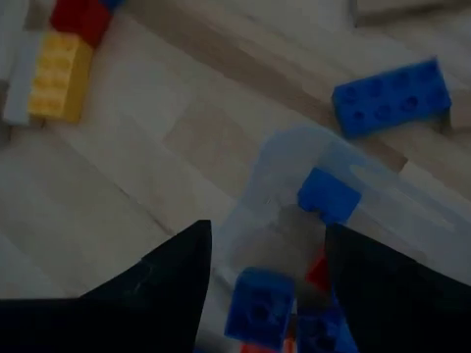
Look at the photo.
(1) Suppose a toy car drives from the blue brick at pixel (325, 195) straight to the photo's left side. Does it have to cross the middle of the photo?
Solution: Yes
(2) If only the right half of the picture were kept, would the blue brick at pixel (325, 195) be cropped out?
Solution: No
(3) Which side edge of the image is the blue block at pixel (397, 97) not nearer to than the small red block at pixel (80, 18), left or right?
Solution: Left
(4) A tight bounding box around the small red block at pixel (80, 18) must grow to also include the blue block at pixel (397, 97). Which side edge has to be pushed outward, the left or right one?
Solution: Right
